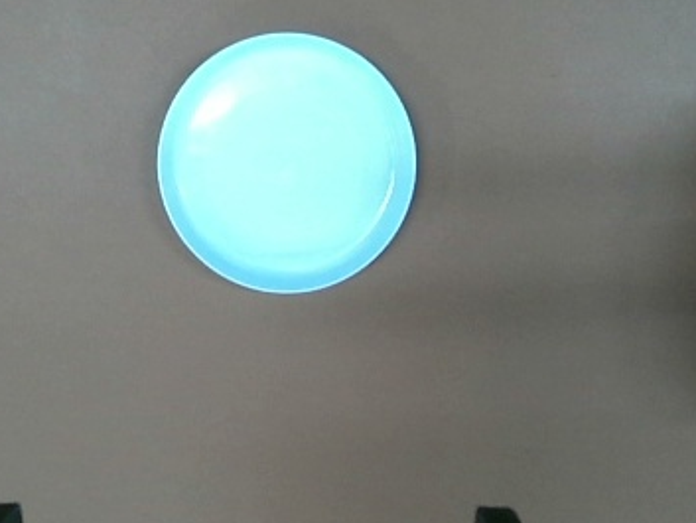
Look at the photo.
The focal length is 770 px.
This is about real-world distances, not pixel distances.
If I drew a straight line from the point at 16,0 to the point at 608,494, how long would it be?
0.592 meters
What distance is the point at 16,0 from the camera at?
0.534 meters
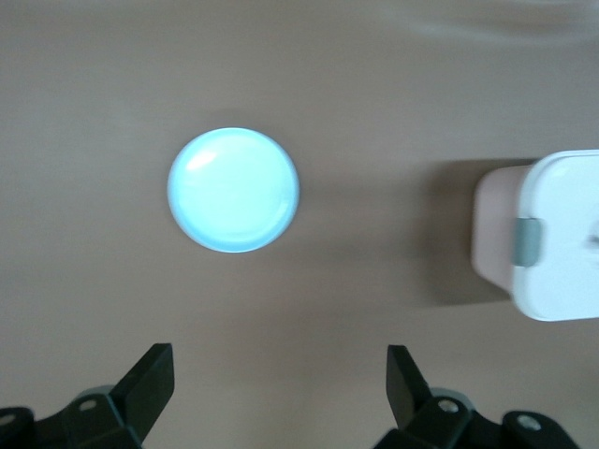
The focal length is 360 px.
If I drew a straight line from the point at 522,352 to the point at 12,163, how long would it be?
0.915 meters
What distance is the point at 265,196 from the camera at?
0.560 meters
